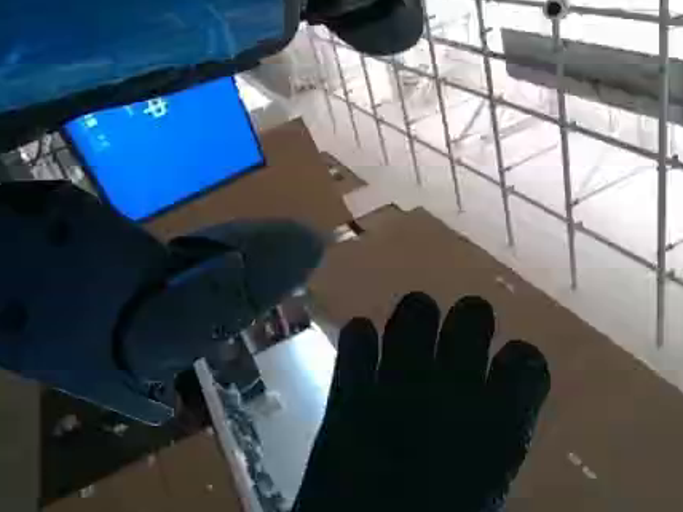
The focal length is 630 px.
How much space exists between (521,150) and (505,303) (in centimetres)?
134.9

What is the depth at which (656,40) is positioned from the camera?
2826 millimetres

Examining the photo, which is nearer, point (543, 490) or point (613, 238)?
point (543, 490)

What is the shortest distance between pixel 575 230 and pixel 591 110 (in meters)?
0.64

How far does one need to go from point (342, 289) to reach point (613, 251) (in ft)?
4.67

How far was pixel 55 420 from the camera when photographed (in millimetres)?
2814

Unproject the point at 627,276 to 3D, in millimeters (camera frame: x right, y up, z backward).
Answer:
(1425, -99, -3220)

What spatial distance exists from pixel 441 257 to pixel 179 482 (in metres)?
1.70

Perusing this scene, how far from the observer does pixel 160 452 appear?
252.0cm

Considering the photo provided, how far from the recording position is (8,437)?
2396 millimetres

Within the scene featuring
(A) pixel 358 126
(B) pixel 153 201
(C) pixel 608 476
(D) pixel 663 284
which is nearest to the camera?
(B) pixel 153 201

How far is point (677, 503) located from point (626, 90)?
195.1 cm

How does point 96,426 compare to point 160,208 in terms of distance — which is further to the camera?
point 96,426

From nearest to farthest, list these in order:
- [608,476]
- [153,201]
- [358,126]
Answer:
[153,201], [608,476], [358,126]

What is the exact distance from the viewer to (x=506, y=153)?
3949mm

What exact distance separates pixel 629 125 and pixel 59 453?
304.7 cm

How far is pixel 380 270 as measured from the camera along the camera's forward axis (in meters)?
3.33

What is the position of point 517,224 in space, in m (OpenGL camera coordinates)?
(1.040, 0.194, -3.781)

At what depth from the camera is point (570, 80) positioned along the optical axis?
3335mm

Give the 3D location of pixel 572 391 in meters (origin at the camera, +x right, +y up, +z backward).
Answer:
(0.832, -0.488, -2.350)

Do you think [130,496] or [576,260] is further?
[576,260]

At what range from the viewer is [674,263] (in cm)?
302.8

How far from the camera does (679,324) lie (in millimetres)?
2960
